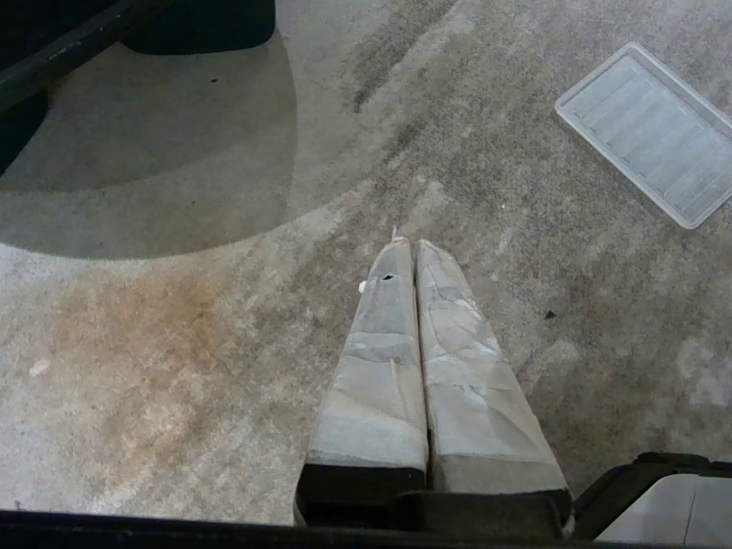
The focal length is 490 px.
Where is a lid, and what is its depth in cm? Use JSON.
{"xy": [662, 133], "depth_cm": 72.9}
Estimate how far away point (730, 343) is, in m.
0.65
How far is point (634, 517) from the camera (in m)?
0.37
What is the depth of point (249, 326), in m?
0.66
